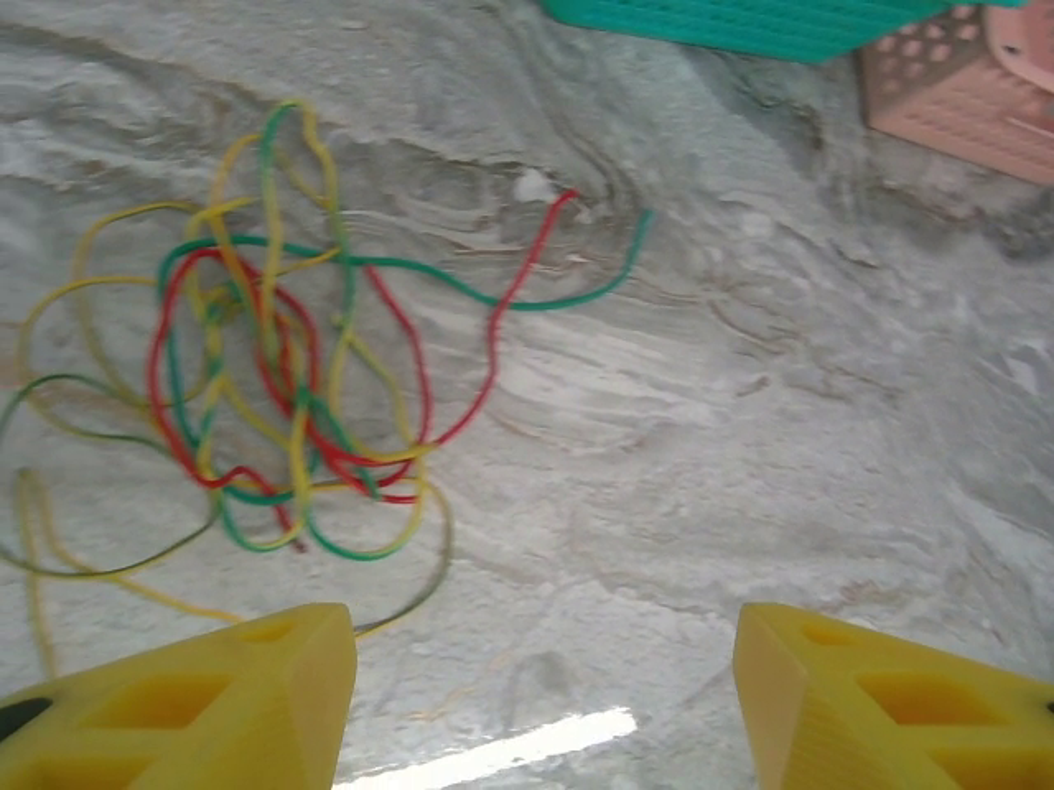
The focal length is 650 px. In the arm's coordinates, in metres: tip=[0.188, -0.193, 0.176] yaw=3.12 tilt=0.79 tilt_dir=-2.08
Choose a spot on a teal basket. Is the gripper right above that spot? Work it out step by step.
Teal basket: pixel (811, 32)
Where the gripper would land: (353, 584)
Gap right in the image ≈ 0.214 m
Gap up in the image ≈ 0.284 m
Image right, in the arm's axes = (cos(yaw), sin(yaw)) = (cos(3.12), sin(3.12)) = (-1.000, 0.022)
Image up, in the arm's axes = (-sin(yaw), cos(yaw)) = (-0.022, -1.000)
Move = gap right * image right + gap up * image up = 0.214 * (-1.000, 0.022) + 0.284 * (-0.022, -1.000) = (-0.220, -0.279) m
New position = tip + move = (0.188, -0.193) + (-0.220, -0.279) = (-0.032, -0.472) m
Distance to move = sqrt((-0.220)^2 + (-0.279)^2) = 0.355 m
Lined up (within 0.02 m)? 0.355 >= 0.02, so no
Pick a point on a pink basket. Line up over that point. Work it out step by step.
Pink basket: pixel (960, 83)
Where the gripper would land: (353, 584)
Gap right in the image ≈ 0.297 m
Gap up in the image ≈ 0.263 m
Image right, in the arm's axes = (cos(yaw), sin(yaw)) = (cos(3.12), sin(3.12)) = (-1.000, 0.022)
Image up, in the arm's axes = (-sin(yaw), cos(yaw)) = (-0.022, -1.000)
Move = gap right * image right + gap up * image up = 0.297 * (-1.000, 0.022) + 0.263 * (-0.022, -1.000) = (-0.303, -0.256) m
New position = tip + move = (0.188, -0.193) + (-0.303, -0.256) = (-0.115, -0.449) m
Distance to move = sqrt((-0.303)^2 + (-0.256)^2) = 0.397 m
Already lined up (within 0.02 m)? 0.397 >= 0.02, so no
